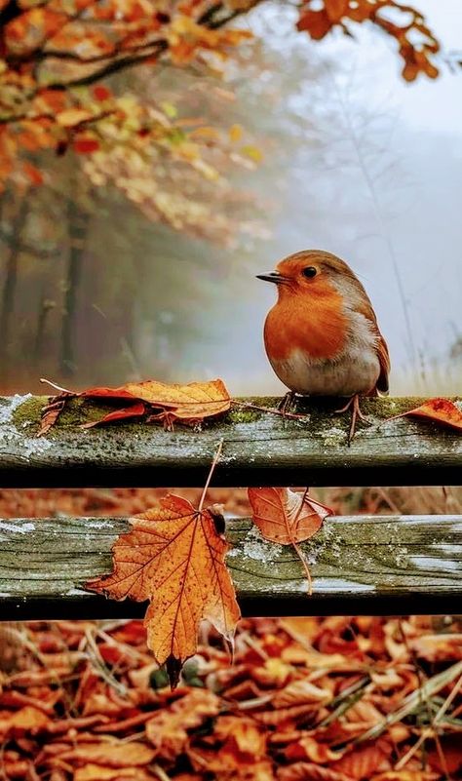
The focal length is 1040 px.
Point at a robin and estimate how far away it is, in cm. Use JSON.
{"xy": [326, 331], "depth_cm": 66.1}
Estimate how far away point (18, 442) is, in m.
0.64
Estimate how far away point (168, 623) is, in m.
0.60
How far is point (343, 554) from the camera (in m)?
0.66
